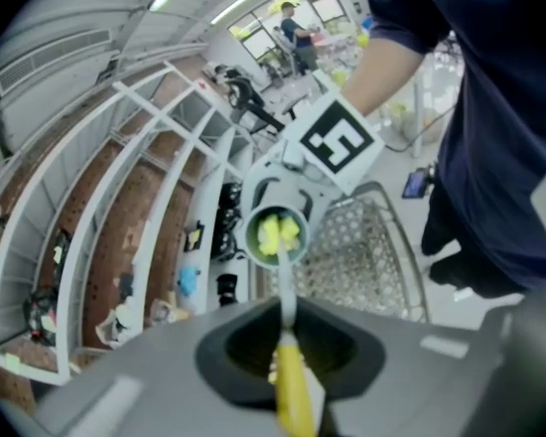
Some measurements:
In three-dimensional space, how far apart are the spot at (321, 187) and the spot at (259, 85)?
568.8 centimetres
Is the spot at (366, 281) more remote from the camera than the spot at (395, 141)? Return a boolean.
False
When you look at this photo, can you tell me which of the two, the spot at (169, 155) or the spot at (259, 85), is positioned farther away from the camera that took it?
The spot at (259, 85)
